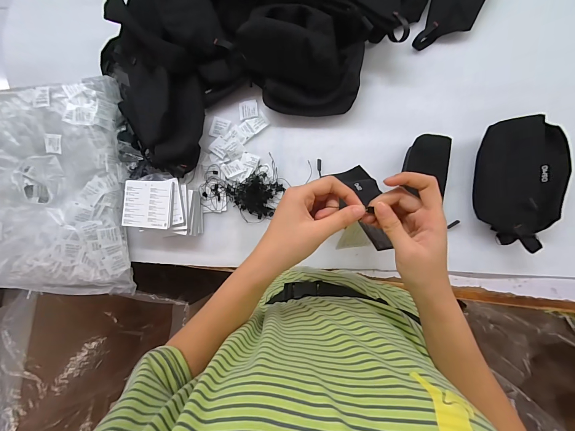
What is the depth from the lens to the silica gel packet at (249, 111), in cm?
59.1
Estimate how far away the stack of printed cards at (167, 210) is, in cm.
57.4
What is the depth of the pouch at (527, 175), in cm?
47.8
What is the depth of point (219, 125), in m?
0.60
